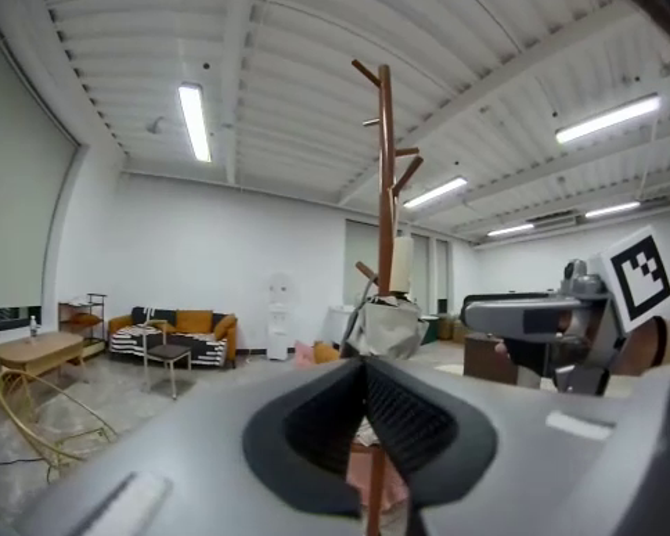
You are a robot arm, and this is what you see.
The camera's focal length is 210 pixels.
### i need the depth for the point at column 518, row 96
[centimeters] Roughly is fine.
113 cm

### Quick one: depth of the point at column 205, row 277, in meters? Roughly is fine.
2.93 m

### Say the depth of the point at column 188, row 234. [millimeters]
2849 mm

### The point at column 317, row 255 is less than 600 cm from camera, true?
yes

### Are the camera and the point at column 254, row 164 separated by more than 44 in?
yes

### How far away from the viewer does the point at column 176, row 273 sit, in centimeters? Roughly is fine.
274 cm

